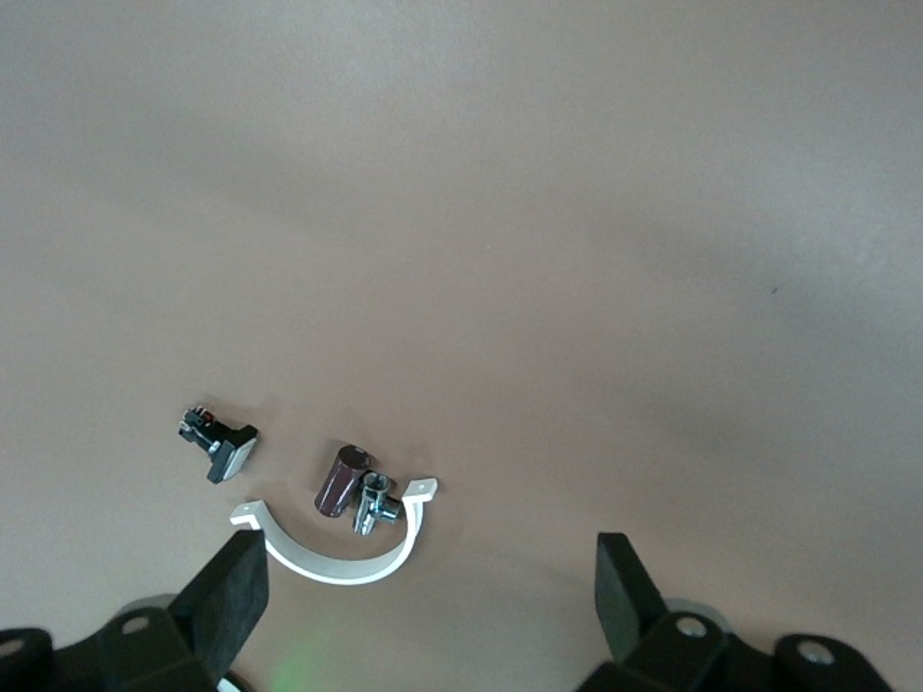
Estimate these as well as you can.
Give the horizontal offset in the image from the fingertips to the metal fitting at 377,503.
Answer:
left by 68mm
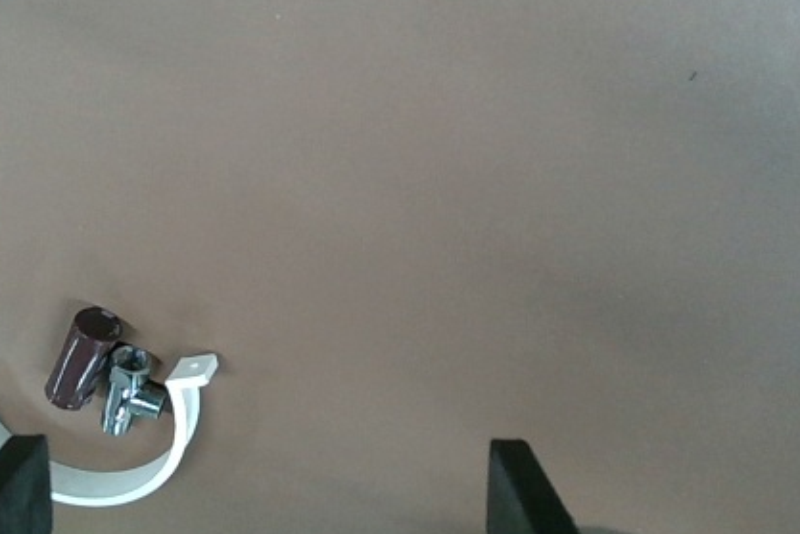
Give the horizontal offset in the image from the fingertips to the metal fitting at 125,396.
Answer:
left by 107mm
